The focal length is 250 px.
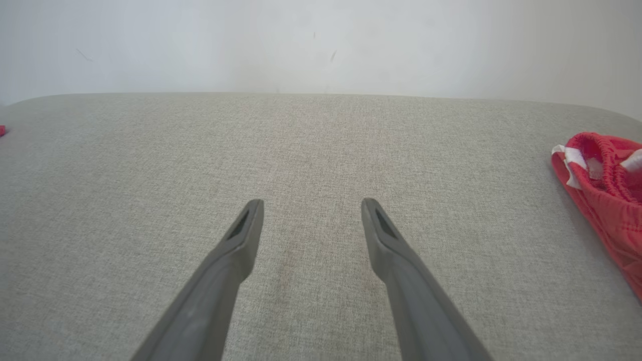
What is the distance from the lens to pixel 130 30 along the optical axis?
45.2 cm

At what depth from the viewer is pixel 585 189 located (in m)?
0.156

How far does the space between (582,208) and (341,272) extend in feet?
0.570

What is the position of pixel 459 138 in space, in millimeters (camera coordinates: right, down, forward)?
(131, -38, 231)

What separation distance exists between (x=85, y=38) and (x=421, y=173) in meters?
0.694

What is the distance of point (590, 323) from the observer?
0.122m

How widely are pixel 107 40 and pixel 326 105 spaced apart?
514 mm

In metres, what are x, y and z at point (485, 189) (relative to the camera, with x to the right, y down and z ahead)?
(0.125, 0.008, 0.185)

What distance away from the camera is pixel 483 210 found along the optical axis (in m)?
0.172

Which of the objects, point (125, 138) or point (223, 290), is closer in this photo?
point (223, 290)

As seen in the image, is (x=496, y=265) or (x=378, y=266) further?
(x=496, y=265)

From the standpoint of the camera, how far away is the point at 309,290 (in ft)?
0.460

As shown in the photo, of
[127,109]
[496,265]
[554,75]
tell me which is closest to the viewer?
[496,265]

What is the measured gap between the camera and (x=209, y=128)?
0.851 ft

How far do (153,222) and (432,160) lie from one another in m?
0.224

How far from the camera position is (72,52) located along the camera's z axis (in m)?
0.506

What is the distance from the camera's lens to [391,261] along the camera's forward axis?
0.078 m

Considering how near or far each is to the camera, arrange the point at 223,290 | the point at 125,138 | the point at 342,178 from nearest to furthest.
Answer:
the point at 223,290
the point at 342,178
the point at 125,138

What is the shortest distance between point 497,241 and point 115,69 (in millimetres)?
725

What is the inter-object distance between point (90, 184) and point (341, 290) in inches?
9.03

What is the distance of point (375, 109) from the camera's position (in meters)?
0.280

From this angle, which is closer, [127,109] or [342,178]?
[342,178]

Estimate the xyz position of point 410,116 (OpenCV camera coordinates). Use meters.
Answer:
(0.097, -0.068, 0.267)
